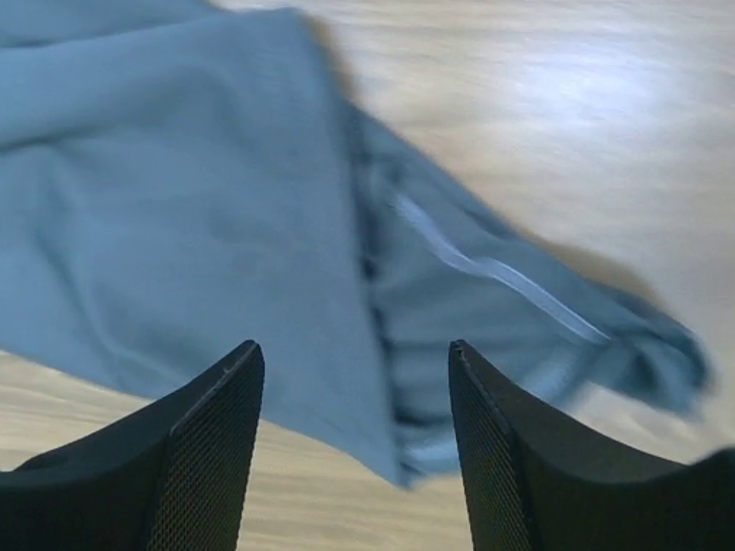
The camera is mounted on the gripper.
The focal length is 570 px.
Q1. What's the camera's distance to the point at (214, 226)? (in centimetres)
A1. 22.7 centimetres.

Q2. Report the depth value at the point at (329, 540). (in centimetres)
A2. 27.7 centimetres.

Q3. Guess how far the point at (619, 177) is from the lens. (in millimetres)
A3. 217 millimetres.

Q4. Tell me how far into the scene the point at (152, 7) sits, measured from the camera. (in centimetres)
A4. 21.4 centimetres.

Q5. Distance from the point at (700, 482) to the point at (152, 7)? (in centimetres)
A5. 23.5 centimetres.

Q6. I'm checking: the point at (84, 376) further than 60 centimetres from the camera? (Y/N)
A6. N.

